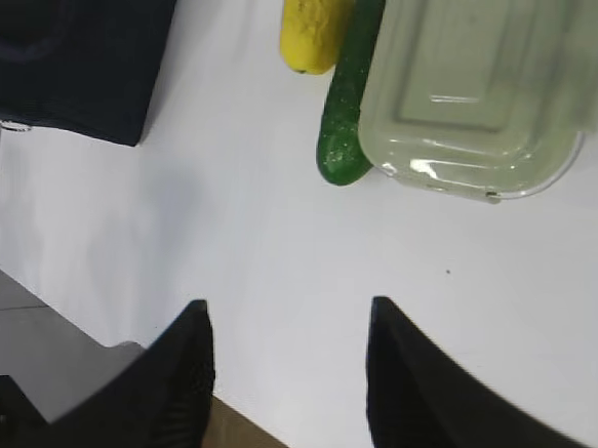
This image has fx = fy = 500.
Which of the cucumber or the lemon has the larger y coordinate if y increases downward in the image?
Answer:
the cucumber
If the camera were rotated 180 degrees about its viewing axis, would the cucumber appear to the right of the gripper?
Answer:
no
